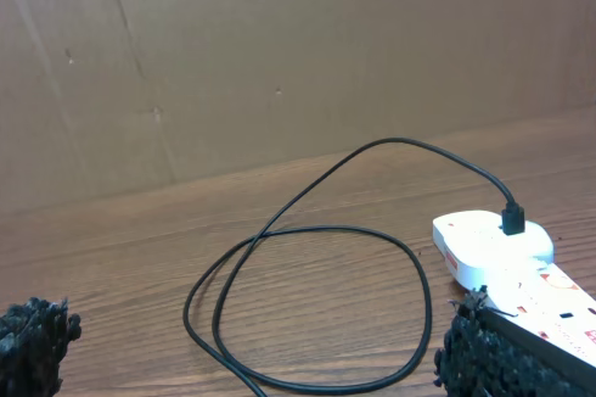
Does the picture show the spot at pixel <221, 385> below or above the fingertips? below
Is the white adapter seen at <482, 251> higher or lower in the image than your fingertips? higher
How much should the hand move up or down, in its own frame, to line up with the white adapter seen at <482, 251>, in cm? down by 10.1 cm
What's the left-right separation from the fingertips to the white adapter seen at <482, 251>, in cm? right by 16.3 cm
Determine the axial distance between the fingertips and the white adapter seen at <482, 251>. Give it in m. 0.171 m
